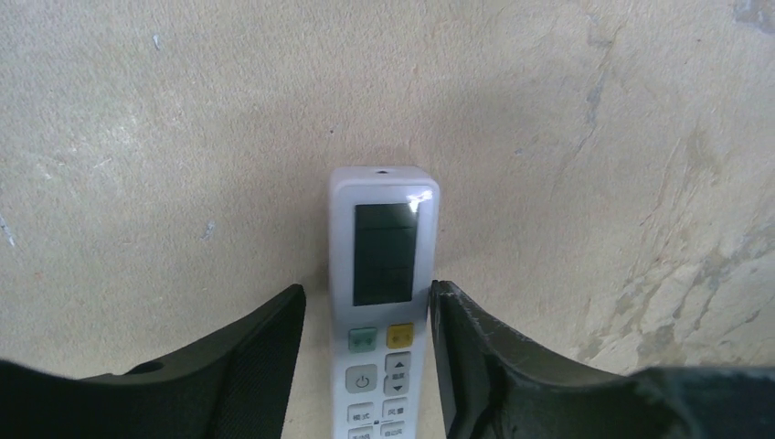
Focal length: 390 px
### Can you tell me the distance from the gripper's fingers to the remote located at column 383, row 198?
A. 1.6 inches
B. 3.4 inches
A

